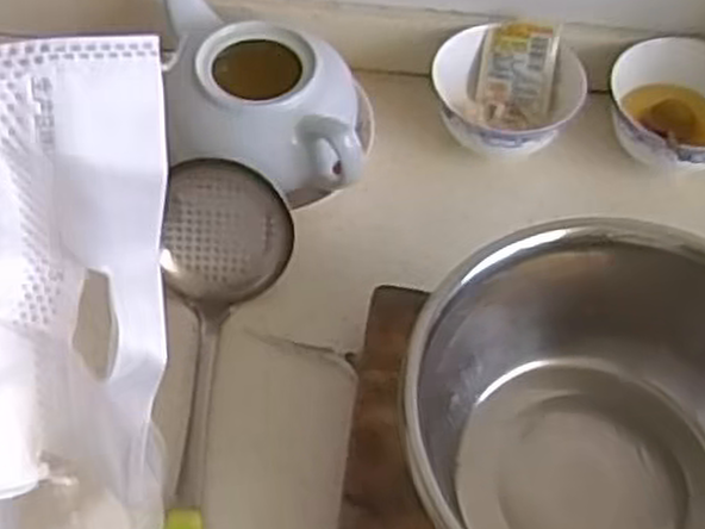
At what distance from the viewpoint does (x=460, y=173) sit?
72.1cm

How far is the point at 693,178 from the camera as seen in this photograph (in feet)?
2.332

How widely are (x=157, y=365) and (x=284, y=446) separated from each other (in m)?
0.207

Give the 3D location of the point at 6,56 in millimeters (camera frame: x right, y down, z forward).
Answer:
(-121, -73, 323)

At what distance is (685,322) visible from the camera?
526mm

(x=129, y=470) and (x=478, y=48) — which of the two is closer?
(x=129, y=470)

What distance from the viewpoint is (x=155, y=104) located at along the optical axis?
354 millimetres

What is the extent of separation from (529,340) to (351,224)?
0.590 feet

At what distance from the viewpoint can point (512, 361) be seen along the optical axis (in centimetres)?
56.5

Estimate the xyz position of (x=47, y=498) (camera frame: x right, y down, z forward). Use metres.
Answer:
(-0.162, 0.124, 0.488)

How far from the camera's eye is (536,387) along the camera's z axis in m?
0.575

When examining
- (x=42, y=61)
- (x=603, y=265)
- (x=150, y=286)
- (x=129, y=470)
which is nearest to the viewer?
(x=42, y=61)

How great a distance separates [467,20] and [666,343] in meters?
0.314

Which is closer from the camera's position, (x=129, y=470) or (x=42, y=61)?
(x=42, y=61)

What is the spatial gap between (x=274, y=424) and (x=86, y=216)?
26.3 centimetres

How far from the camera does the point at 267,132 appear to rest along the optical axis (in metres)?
0.625

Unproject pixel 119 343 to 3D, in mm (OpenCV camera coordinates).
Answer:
(-98, 33, 390)

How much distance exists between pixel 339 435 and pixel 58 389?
21.3cm

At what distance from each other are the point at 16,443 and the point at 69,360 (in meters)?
0.053

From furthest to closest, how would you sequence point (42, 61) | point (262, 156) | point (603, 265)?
point (262, 156) > point (603, 265) > point (42, 61)

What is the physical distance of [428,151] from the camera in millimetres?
734

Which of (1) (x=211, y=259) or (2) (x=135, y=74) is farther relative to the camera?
(1) (x=211, y=259)

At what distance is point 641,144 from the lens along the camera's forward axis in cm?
68.3
